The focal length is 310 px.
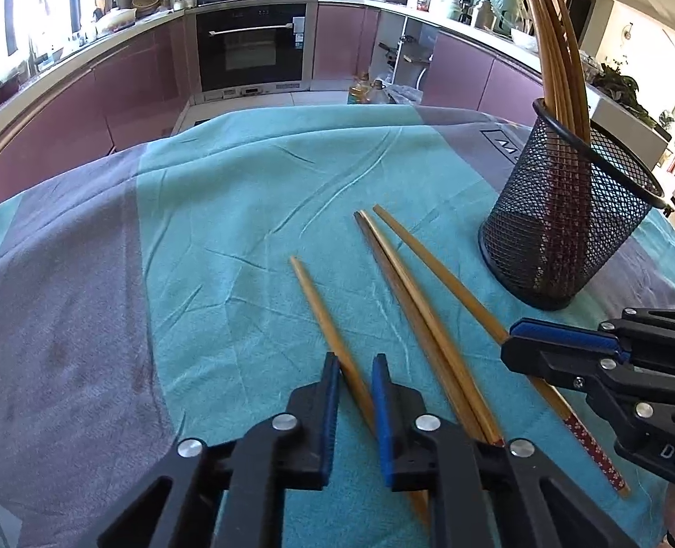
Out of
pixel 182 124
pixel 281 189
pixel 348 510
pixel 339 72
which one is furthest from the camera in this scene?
pixel 339 72

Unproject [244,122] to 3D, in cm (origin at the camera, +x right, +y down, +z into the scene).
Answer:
(-7.5, -12.2, 21.9)

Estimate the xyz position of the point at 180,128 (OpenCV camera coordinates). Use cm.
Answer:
(-101.3, -93.9, 163.3)

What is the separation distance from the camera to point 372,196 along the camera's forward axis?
0.186m

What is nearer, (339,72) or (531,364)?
(531,364)

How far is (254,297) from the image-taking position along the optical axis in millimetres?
137

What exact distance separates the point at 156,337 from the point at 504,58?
1.048 meters

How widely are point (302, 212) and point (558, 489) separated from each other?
168 mm

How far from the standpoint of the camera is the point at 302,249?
0.156 meters

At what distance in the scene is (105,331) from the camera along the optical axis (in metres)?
0.117

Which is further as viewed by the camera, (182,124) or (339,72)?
(339,72)

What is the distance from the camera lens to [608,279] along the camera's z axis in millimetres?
166

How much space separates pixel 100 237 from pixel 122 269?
0.035 meters

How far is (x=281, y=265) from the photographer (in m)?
0.148

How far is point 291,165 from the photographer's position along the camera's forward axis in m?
0.193

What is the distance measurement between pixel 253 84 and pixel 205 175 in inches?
87.79

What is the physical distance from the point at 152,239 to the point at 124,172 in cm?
8.4

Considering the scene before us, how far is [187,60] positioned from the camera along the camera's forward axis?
61.27 inches

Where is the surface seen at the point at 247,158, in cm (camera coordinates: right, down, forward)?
(-6.1, -7.8, 19.0)

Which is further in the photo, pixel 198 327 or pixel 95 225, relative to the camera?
pixel 95 225

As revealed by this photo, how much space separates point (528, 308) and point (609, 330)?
0.171 ft

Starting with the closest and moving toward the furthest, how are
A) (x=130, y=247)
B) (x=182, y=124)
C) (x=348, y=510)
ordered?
(x=348, y=510), (x=130, y=247), (x=182, y=124)

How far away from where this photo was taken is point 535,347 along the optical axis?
0.326ft
